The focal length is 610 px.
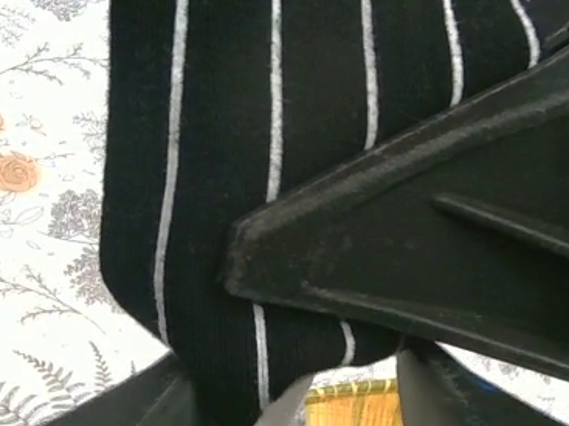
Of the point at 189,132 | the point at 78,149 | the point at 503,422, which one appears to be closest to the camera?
the point at 503,422

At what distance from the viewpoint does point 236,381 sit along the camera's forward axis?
113mm

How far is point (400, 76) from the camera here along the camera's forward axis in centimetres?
10.6

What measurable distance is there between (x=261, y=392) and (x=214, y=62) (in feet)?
0.196

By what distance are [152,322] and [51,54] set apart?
1.311ft

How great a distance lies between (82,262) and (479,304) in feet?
1.067

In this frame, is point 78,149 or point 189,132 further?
point 78,149

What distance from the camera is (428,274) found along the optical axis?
10.9cm

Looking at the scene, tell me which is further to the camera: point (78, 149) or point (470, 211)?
point (78, 149)

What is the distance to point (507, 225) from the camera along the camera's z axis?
0.108m

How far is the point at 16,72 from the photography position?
1.430 feet

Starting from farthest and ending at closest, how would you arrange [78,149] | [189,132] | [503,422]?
[78,149] → [189,132] → [503,422]

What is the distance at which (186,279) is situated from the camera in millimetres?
105

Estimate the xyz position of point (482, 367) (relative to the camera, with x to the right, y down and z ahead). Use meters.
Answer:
(0.188, 0.147, 0.557)

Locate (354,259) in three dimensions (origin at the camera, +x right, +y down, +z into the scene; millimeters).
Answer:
(12, 8, 103)

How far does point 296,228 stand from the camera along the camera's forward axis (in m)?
0.096

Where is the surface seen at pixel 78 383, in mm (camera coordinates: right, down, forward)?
(-121, 100, 356)

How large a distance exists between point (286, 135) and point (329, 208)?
1.5cm

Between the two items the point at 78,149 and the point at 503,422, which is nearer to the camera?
the point at 503,422

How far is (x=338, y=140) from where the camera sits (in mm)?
104

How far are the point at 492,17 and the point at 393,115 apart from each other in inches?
1.05

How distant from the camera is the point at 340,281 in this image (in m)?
0.103
